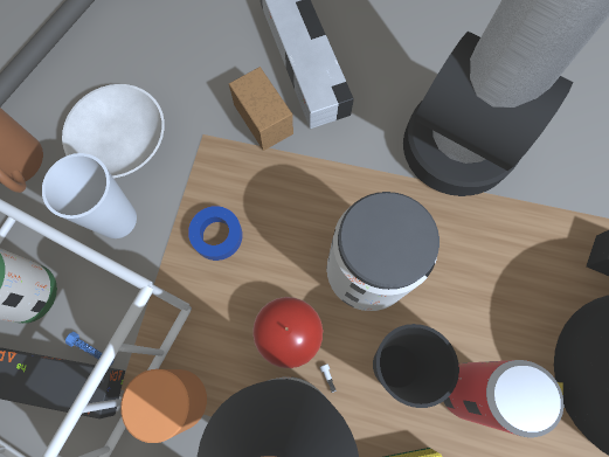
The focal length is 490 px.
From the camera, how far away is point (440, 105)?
451 millimetres

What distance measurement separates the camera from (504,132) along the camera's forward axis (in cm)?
43.9

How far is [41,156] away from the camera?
56.2cm

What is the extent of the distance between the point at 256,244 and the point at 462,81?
25.8 cm

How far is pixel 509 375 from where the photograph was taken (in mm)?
372

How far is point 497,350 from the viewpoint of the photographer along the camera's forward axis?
50.7 centimetres

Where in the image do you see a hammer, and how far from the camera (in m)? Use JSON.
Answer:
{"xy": [68, 14], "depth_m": 0.597}

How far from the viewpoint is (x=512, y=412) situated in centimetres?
36.5

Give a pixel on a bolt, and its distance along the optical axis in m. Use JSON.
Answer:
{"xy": [82, 345], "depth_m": 0.494}

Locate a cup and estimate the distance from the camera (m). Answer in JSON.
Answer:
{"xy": [416, 366], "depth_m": 0.498}

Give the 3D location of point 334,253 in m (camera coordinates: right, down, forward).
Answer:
(0.024, 0.020, 0.415)

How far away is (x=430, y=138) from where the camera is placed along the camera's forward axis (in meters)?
0.534

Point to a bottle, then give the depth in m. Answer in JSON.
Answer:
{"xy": [278, 449], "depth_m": 0.216}

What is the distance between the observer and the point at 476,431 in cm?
48.6

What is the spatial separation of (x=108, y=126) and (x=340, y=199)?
0.294 metres

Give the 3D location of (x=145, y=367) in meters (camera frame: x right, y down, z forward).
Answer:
(-0.167, 0.145, 0.498)

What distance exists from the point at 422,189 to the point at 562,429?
10.50 inches
